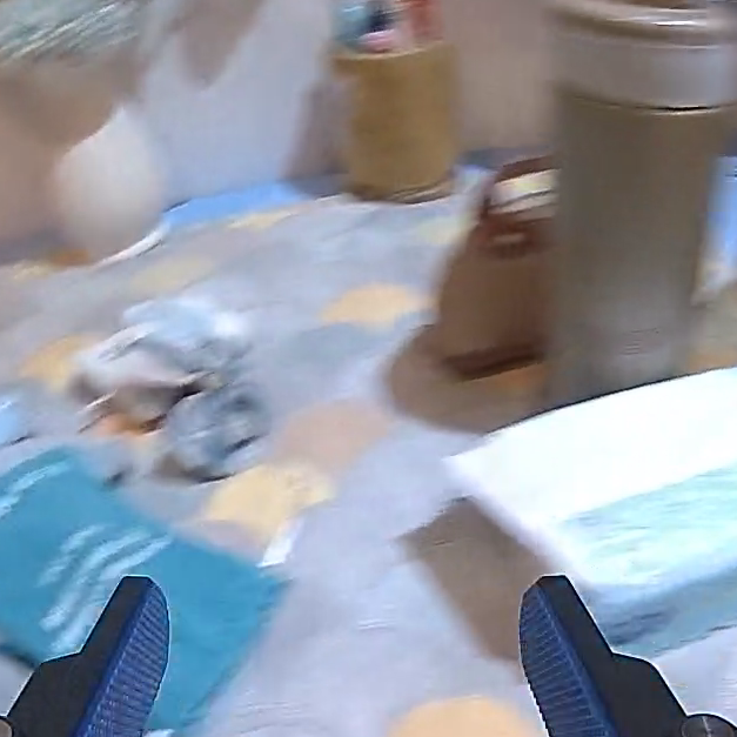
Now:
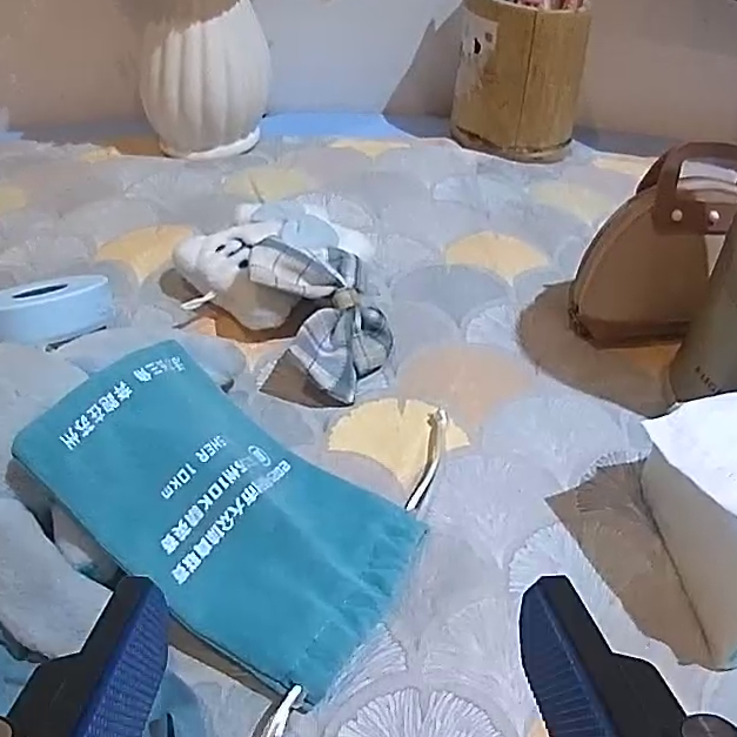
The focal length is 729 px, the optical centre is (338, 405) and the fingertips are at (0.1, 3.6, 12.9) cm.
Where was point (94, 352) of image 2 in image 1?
out of view
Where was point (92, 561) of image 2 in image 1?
[4, 640]
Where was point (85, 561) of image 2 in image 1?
[0, 640]
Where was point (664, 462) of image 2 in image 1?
[482, 491]
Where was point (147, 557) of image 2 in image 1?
[32, 636]
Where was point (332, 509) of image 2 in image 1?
[197, 574]
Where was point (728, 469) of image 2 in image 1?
[531, 491]
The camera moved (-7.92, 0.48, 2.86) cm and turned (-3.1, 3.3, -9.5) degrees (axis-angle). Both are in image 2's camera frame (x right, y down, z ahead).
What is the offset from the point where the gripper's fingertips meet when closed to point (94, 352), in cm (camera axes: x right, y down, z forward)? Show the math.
In image 1: out of view, so can't triangulate
Depth ~ 27.4 cm
Right of the camera ~ -9.6 cm
Down from the camera ~ -2.1 cm
Offset = (right, down, depth) - fingertips = (-9.6, -2.1, 27.4) - (0.1, 3.6, 12.9) = (-9.7, -5.7, 14.5) cm
Between the fingers? no
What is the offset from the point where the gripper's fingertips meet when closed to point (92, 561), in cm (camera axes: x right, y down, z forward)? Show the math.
In image 1: (4, 640)
Lens distortion: too large to triangulate
Depth ~ 22.0 cm
Right of the camera ~ -7.9 cm
Down from the camera ~ 5.0 cm
Offset = (right, down, depth) - fingertips = (-7.9, 5.0, 22.0) - (0.1, 3.6, 12.9) = (-8.0, 1.4, 9.1) cm
Between the fingers? no
